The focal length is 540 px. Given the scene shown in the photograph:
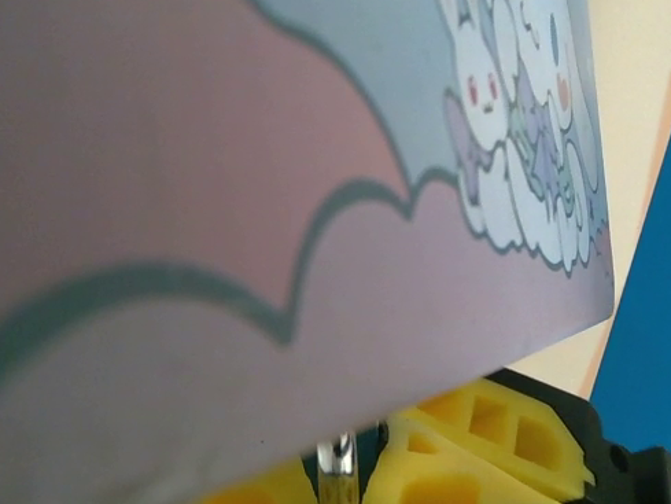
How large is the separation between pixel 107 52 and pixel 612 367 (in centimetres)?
62.6

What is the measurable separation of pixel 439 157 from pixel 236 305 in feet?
0.166

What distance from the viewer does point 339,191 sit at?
2.82 inches

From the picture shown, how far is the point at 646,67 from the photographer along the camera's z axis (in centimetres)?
55.1

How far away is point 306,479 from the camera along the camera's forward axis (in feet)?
0.236

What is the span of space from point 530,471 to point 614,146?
53.9 centimetres

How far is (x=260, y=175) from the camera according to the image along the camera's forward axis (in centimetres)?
6.1

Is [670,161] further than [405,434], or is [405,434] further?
[670,161]

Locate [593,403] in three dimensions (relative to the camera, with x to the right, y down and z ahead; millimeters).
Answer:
(279, 163, 580)

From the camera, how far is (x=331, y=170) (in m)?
0.070

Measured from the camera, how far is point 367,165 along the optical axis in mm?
76

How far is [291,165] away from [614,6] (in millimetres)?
633

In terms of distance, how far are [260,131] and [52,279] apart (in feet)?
0.091

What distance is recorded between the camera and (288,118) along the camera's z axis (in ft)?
0.213

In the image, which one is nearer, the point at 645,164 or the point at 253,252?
the point at 253,252

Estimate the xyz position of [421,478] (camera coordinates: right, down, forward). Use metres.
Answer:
(0.012, 0.030, 0.072)

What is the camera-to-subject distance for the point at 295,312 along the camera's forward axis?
64mm

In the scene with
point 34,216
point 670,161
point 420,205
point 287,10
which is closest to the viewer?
point 34,216

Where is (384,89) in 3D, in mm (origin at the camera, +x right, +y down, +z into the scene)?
(7, -24, 80)

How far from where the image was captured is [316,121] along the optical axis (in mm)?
69

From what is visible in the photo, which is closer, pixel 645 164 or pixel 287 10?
pixel 287 10

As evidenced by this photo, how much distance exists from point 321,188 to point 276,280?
1.4 cm

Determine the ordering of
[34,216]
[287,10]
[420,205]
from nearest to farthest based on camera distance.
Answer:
[34,216], [287,10], [420,205]
